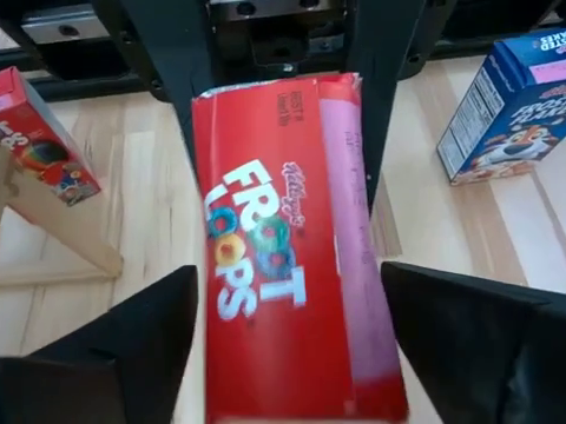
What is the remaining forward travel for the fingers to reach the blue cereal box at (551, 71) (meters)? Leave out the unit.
0.154
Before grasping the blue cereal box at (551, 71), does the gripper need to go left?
no
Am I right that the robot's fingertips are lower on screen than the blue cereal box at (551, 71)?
yes
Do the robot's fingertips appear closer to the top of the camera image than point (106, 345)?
yes
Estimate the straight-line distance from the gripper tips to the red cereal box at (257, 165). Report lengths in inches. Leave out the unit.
1.5
